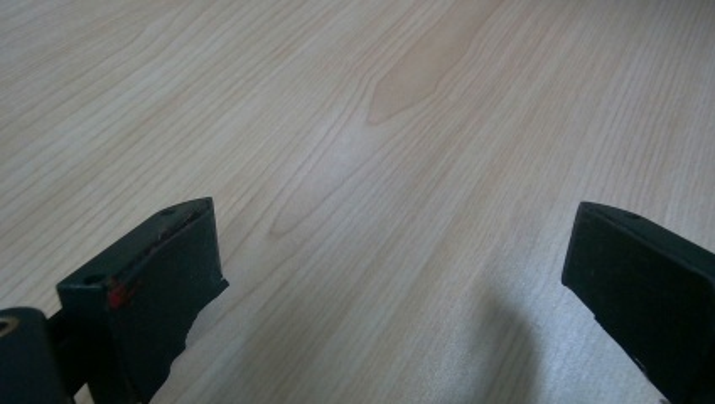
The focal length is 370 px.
farther item, pixel (243, 54) vs pixel (316, 287) - pixel (243, 54)
distance from camera to pixel (69, 42) - 0.180 m
camera-nearest of pixel (533, 110) and pixel (400, 340) - pixel (400, 340)
depth reading for pixel (360, 197) - 0.130 m
pixel (437, 155) camera distance - 0.139 m
